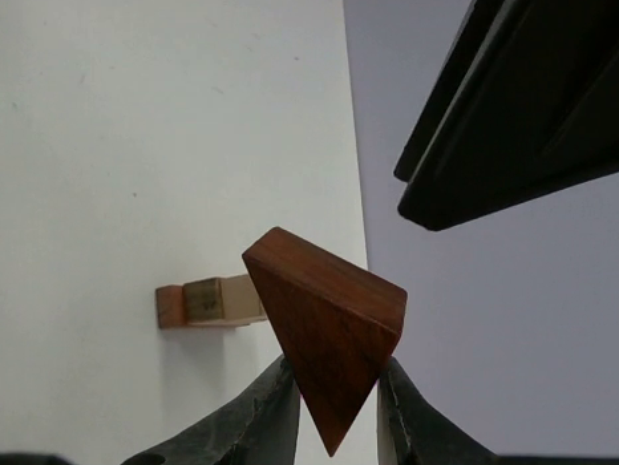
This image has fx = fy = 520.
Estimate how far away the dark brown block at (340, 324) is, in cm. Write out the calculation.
True span ≈ 3.4 cm
Opposite edges: (284, 350), (405, 296)
Span in pixels = √((405 − 284)² + (350 − 296)²) = 133 px
Distance from the camera = focal length × true span ÷ span in pixels = 520 × 3.4 ÷ 133 = 13.3 cm
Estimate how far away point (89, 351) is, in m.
0.31
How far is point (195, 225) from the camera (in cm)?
41.4
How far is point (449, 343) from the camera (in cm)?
67.7
